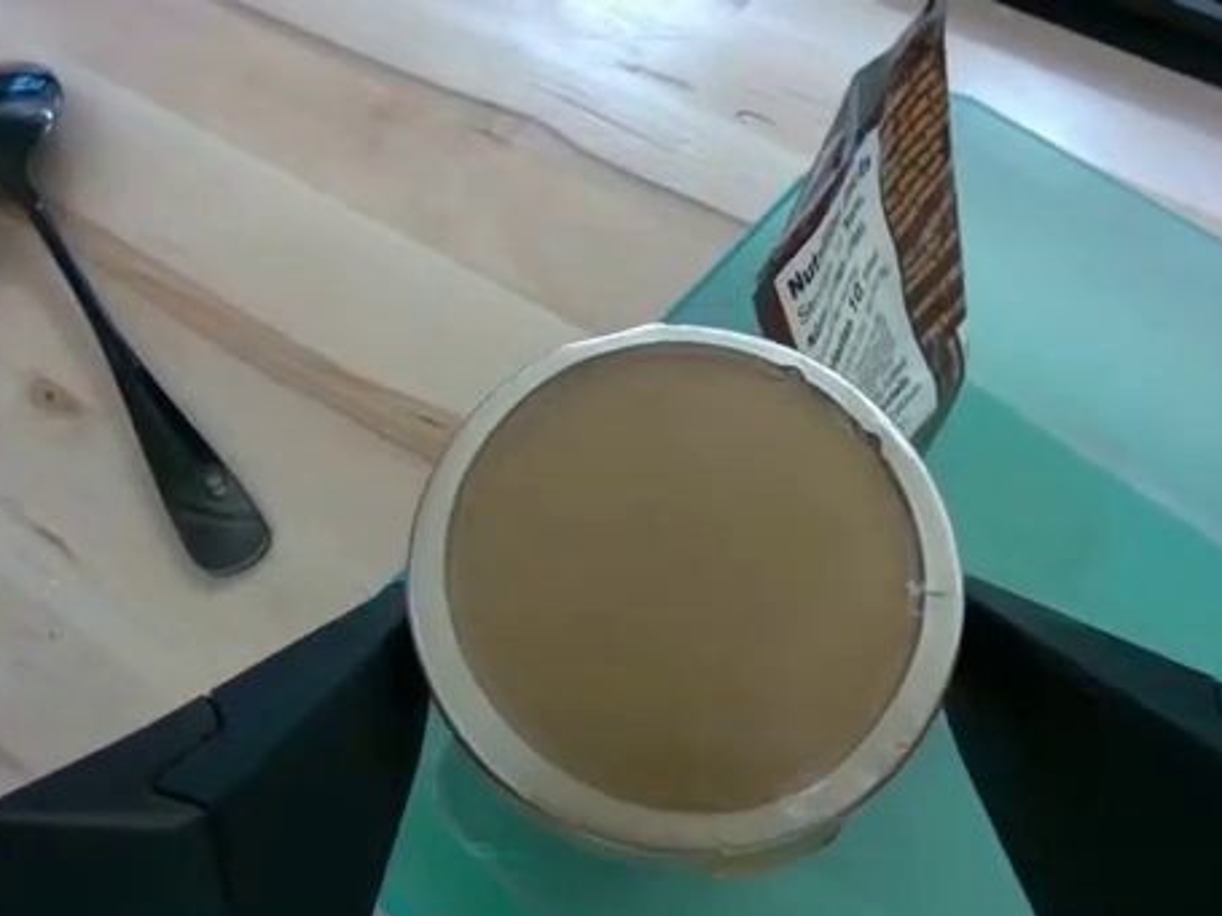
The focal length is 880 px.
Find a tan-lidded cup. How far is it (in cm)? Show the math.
Location: (683, 576)
Endpoints: (423, 505), (945, 679)
Size in the image = sqrt((945 - 423)^2 + (679 - 505)^2) = 550 px
Physical size: about 5.6 cm
Depth = focal length * physical size / size in the image = 880 * 5.6 / 550 = 9.0 cm
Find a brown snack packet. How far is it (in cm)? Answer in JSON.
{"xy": [860, 291], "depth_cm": 13.8}
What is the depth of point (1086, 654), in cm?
8.2
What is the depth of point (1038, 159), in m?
0.262
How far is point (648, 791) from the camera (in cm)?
8.2
